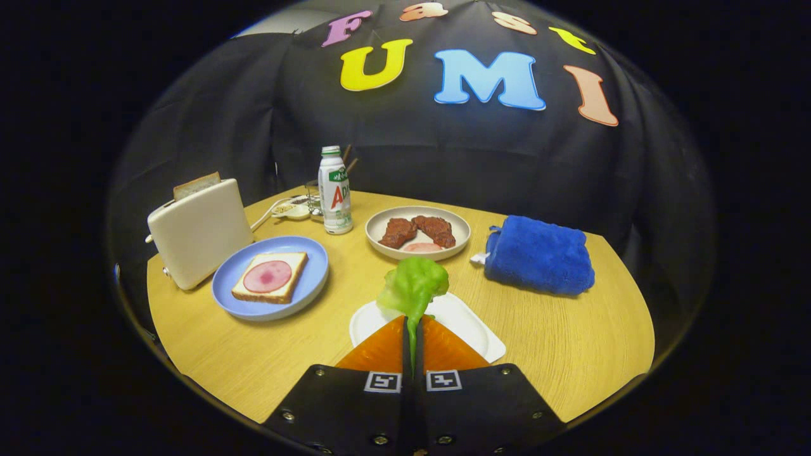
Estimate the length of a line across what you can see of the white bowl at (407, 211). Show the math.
Real size: about 20.6 cm
Edge pixels: (365, 231), (469, 234)
Size in the image = sqrt((469 - 365)^2 + (234 - 231)^2) = 104 px
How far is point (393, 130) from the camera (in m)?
0.596
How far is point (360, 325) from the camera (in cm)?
20.2
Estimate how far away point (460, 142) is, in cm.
54.9
